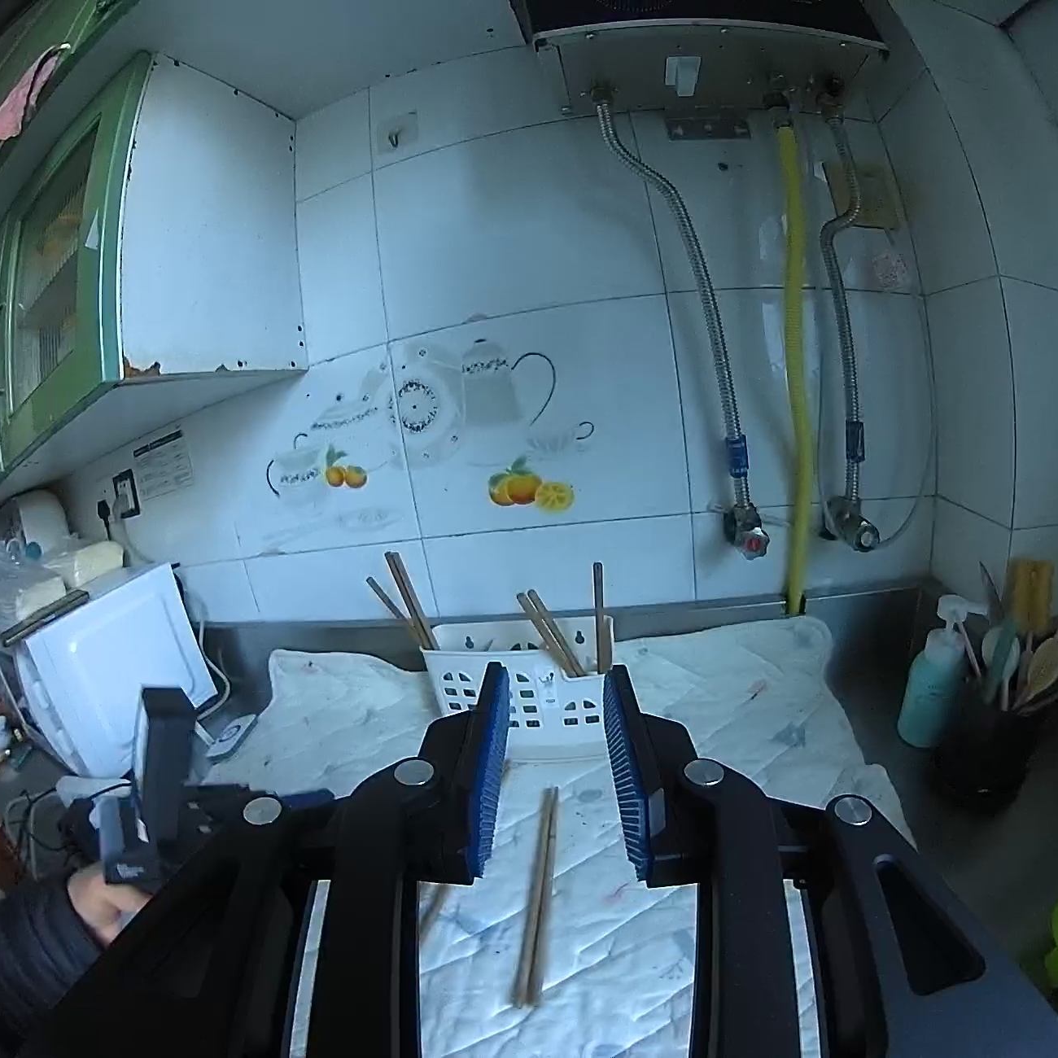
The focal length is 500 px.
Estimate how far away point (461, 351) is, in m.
0.543
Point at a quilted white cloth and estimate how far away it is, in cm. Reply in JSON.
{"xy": [757, 706], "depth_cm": 53.3}
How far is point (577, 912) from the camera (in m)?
0.319
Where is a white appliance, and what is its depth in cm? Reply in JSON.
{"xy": [133, 633], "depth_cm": 54.0}
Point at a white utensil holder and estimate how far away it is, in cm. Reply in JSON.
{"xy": [553, 721], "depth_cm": 49.7}
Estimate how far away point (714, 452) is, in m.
0.533
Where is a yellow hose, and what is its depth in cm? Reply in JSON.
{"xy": [793, 288], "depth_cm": 38.6}
